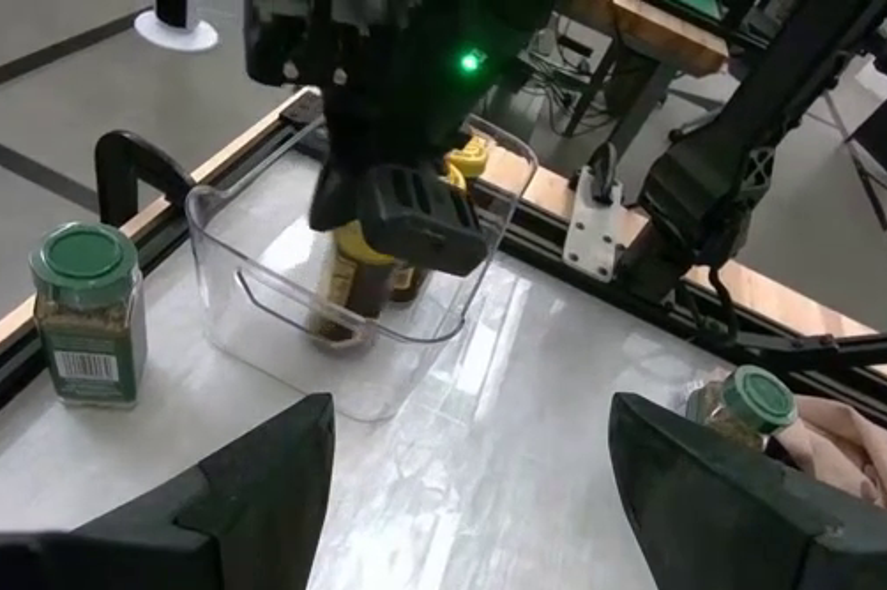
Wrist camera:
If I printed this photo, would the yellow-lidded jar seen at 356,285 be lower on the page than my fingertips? No.
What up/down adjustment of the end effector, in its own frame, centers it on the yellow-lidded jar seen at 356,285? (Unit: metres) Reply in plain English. For the arm to point straight at the yellow-lidded jar seen at 356,285, its up/down shift in gripper coordinates is 0.045 metres down.
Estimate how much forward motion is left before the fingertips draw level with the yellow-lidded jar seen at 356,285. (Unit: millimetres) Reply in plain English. Along where the gripper points, the separation between its tips and the yellow-lidded jar seen at 356,285 is 250 millimetres.
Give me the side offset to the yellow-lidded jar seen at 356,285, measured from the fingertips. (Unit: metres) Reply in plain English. Measured sideways from the fingers, the position of the yellow-lidded jar seen at 356,285 is 0.055 metres left.
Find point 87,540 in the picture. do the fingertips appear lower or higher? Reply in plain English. The fingertips are higher in the picture.
